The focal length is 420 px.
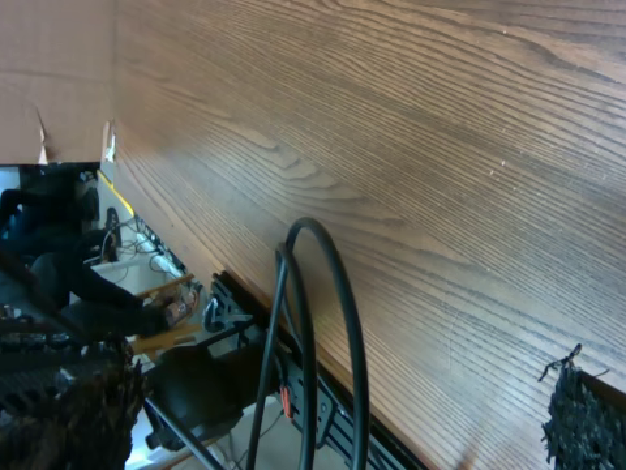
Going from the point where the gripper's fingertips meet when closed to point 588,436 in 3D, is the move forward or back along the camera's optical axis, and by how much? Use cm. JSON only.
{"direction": "back", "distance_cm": 1.7}

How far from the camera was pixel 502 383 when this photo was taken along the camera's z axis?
317 millimetres

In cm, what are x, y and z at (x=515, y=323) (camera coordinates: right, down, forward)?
(15.0, 6.5, 30.0)

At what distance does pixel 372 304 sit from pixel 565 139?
0.22m

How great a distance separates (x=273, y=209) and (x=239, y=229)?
0.08 meters

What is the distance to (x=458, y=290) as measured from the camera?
1.087 ft

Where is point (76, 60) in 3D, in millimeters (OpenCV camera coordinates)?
(-388, -288, 727)

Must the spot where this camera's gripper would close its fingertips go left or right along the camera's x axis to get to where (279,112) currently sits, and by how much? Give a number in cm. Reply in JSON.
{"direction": "left", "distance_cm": 4.3}

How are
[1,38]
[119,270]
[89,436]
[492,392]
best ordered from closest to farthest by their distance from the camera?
1. [89,436]
2. [492,392]
3. [1,38]
4. [119,270]

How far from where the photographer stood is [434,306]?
35.1 centimetres

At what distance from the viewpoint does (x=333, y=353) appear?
458 millimetres

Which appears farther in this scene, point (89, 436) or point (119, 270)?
point (119, 270)

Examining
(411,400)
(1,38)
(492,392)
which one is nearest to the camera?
(492,392)

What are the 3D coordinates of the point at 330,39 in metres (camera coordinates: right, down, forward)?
(0.017, -0.180, 0.388)

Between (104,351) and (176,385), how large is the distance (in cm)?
27.0

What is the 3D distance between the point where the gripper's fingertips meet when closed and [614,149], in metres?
0.24

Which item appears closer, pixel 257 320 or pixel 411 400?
pixel 411 400

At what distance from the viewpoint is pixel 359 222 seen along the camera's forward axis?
399 mm

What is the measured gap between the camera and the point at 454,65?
0.30 metres

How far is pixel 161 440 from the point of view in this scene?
0.38m

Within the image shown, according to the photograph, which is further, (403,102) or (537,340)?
(403,102)

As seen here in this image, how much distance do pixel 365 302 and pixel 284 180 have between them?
16.1 centimetres

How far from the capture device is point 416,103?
0.33 metres

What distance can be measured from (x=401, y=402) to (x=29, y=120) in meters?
0.72

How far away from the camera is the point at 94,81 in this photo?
0.76m

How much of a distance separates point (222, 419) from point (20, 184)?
362.0cm

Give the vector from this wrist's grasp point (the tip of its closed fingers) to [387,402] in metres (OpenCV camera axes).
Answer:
(0.066, 0.131, 0.316)
